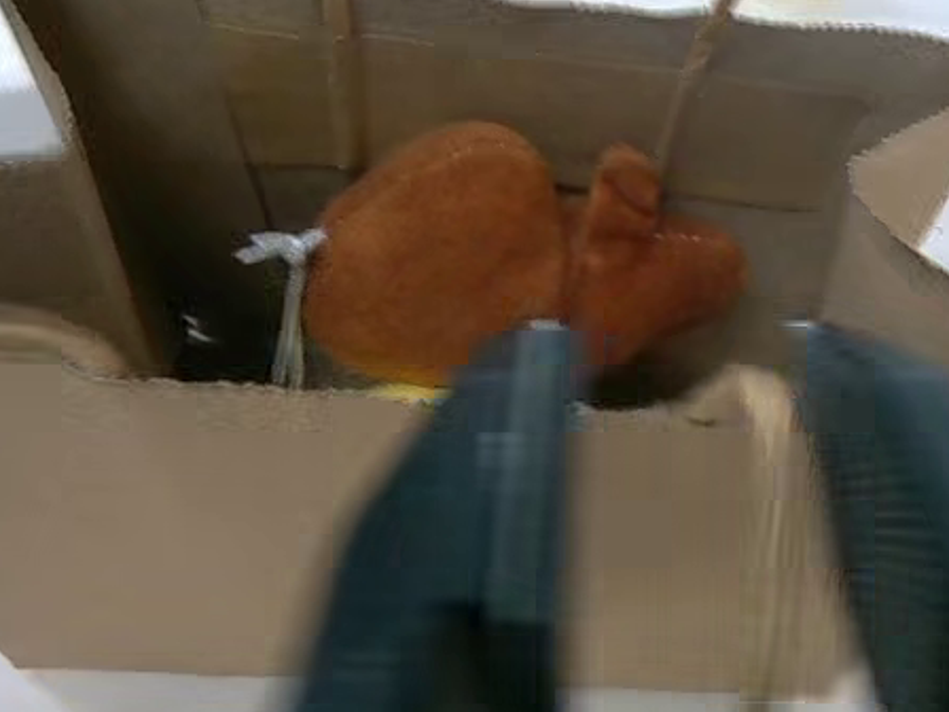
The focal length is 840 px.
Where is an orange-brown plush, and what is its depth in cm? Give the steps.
Position in the image: (441, 257)
Opposite edges: (312, 333), (551, 186)
Size in pixels = sqrt((551 - 312)^2 + (333 - 186)^2) = 281 px
Physical size: about 7.0 cm
Distance = focal length * physical size / size in pixels = 840 * 7.0 / 281 = 20.9 cm
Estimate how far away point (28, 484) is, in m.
0.138
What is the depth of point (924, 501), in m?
0.066
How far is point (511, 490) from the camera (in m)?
0.064
